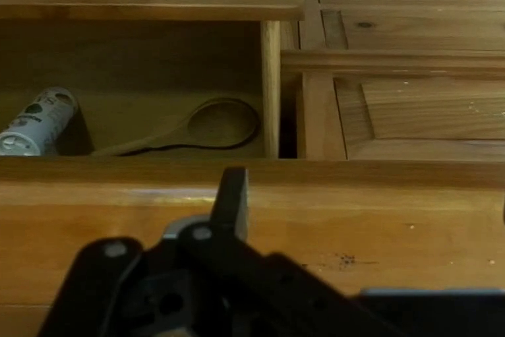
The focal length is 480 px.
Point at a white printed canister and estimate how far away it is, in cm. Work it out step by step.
Location: (37, 124)
Edge pixels: (20, 111), (55, 146)
Apparent size = sqrt((55 - 20)^2 + (146 - 111)^2) = 49 px
True size ≈ 4.4 cm
Distance from the camera = focal length * true size / apparent size = 480 * 4.4 / 49 = 43.1 cm
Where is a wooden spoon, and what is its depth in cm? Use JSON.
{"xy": [221, 124], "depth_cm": 51.5}
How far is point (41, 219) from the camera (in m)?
0.266
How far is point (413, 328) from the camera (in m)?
0.086
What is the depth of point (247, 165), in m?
0.283
